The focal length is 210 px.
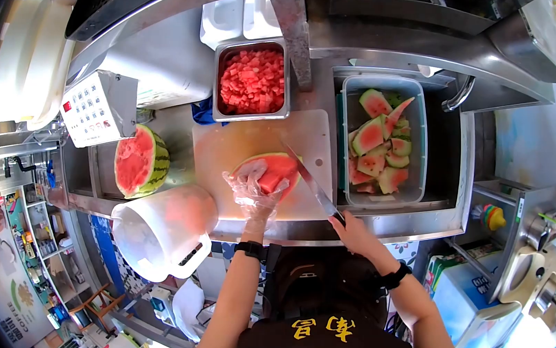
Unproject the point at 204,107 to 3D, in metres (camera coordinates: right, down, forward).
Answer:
(-0.203, -0.181, 0.543)

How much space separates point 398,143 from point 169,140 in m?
0.744

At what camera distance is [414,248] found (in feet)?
4.287

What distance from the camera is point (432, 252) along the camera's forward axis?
123.9cm

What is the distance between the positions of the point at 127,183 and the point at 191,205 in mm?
218

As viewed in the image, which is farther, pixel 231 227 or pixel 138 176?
pixel 231 227

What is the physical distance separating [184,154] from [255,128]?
0.799 feet

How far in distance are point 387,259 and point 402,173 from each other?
37.4 cm

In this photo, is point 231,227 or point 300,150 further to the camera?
point 231,227

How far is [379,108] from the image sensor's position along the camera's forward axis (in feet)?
1.990

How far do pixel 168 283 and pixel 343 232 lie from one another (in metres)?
1.973

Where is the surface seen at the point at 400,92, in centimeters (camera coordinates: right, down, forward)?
(40.6, -27.0, 58.2)

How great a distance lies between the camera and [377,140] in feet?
1.967

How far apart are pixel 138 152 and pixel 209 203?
24.7cm

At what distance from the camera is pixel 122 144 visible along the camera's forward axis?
507 millimetres

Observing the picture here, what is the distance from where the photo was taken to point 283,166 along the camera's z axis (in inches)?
18.58

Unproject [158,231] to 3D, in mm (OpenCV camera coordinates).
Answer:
(-226, 110, 347)

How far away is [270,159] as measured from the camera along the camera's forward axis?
1.616 ft

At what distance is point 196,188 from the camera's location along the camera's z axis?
57.4cm

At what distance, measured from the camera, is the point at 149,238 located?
1.535 feet
